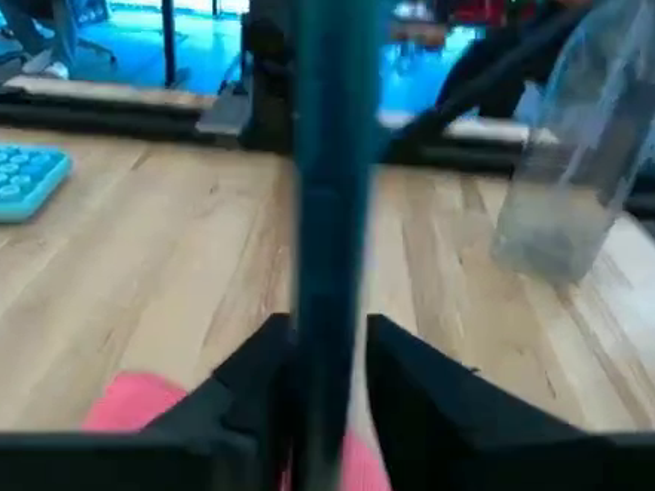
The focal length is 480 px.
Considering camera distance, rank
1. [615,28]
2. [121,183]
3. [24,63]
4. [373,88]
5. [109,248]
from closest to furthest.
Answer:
1. [373,88]
2. [615,28]
3. [109,248]
4. [121,183]
5. [24,63]

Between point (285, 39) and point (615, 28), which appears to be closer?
point (615, 28)

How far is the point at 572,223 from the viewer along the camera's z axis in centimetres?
38.0

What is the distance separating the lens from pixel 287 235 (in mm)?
410

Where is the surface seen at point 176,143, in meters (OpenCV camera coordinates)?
(-0.175, -0.117, 0.540)

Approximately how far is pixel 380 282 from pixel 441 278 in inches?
1.99

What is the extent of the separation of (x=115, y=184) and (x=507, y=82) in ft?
1.307

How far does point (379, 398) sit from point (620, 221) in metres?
0.493

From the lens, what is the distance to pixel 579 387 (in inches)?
11.96

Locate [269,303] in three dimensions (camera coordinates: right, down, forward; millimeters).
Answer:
(-41, 41, 334)

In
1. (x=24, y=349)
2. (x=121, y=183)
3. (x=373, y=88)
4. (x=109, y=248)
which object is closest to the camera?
(x=373, y=88)

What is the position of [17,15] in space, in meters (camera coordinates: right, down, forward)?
(-2.090, -1.552, 3.068)

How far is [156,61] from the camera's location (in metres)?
3.365

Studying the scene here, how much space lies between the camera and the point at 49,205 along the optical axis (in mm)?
408

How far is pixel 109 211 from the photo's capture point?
1.342 ft

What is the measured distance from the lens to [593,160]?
1.179ft

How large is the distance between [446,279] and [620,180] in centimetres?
14.0

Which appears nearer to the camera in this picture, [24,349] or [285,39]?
[24,349]

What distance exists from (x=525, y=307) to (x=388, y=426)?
30.6 cm

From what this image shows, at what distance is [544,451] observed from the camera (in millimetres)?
46

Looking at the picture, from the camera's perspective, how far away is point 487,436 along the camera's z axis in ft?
0.193

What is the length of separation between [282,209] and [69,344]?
220mm

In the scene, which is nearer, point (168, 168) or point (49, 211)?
point (49, 211)
